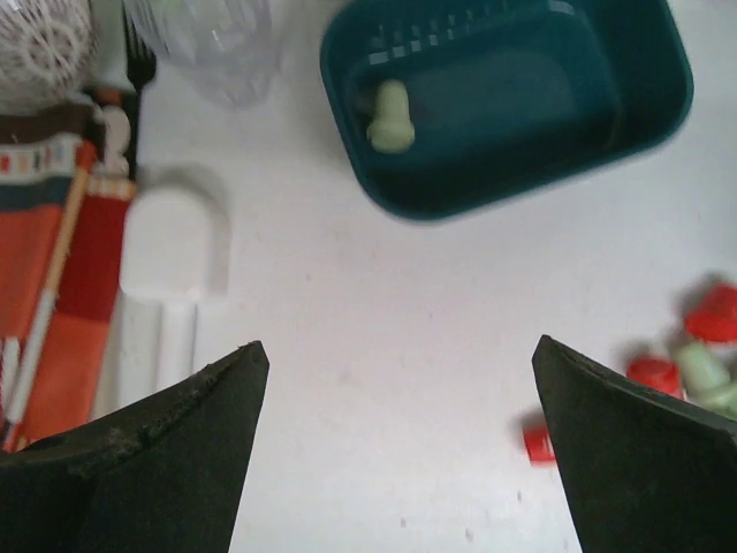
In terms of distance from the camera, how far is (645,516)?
8.2 cm

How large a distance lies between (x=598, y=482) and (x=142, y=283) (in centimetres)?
30.3

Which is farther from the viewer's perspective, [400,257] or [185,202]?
[400,257]

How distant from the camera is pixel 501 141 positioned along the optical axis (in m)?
0.365

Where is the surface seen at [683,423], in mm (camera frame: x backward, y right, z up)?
(-73, 51, -24)

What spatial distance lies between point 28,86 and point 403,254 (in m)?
0.307

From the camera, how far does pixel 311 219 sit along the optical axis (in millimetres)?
361

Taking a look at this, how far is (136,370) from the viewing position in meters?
0.350

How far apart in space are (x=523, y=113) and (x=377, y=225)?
0.151 m

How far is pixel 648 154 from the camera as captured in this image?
372 mm

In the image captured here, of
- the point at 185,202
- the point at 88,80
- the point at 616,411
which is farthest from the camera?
the point at 88,80

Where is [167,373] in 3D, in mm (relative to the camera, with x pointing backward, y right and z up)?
(-339, -153, -72)

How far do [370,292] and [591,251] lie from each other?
184mm

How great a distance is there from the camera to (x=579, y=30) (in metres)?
0.370

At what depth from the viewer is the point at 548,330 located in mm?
364

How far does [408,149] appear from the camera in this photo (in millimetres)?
362

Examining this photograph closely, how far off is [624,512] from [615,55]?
0.382 m

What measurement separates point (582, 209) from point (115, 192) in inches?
14.35

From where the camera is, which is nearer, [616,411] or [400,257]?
[616,411]

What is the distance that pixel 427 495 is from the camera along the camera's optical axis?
0.356 m

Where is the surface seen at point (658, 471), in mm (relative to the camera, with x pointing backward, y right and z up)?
(-79, 51, -34)

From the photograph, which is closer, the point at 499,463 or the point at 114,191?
the point at 114,191

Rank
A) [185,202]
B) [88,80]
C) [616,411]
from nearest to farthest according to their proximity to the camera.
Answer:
[616,411], [185,202], [88,80]
